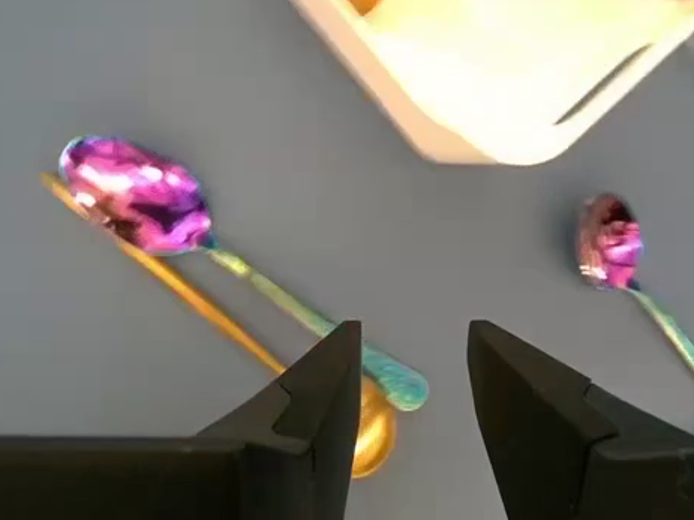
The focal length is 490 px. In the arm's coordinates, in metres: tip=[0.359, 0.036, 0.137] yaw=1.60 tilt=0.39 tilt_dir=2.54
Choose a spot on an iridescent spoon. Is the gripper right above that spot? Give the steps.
Iridescent spoon: at (137, 198)
Where the gripper would land: (325, 282)
Gap right in the picture ≈ -0.081 m
Gap up in the picture ≈ 0.039 m
Picture right, in the arm's axes = (cos(yaw), sin(yaw)) = (cos(1.60), sin(1.60)) = (-0.029, 1.000)
Picture up, in the arm's axes = (-sin(yaw), cos(yaw)) = (-1.000, -0.029)
Move = gap right * picture right + gap up * picture up = -0.081 * (-0.029, 1.000) + 0.039 * (-1.000, -0.029) = (-0.037, -0.082) m
Target = tip + move = (0.359, 0.036) + (-0.037, -0.082) = (0.322, -0.046) m
Length of the move = sqrt((-0.037)^2 + (-0.082)^2) = 0.090 m
Lined up (within 0.02 m)? 0.090 >= 0.02, so no
